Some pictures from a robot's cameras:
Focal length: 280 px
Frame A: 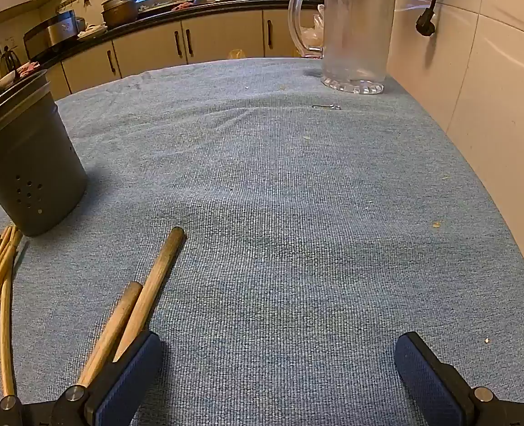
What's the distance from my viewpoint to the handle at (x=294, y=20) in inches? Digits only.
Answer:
11.3
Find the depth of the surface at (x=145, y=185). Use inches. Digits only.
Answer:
7.2
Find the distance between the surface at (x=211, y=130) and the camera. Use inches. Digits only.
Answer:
9.0
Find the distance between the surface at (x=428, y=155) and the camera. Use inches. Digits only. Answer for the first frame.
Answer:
7.8
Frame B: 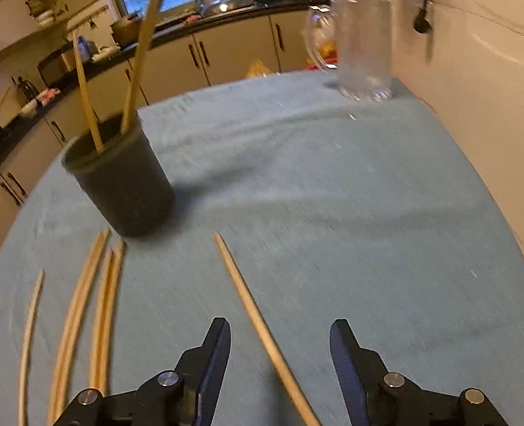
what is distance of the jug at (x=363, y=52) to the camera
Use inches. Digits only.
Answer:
12.2
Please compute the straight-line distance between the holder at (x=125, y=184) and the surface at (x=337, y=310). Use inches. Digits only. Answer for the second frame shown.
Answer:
7.6
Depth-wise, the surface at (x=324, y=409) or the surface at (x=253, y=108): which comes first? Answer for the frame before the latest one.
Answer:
surface at (x=324, y=409)
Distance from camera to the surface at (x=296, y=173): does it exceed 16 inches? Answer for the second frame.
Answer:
No.
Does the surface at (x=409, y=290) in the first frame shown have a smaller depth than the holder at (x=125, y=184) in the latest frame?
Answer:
Yes.
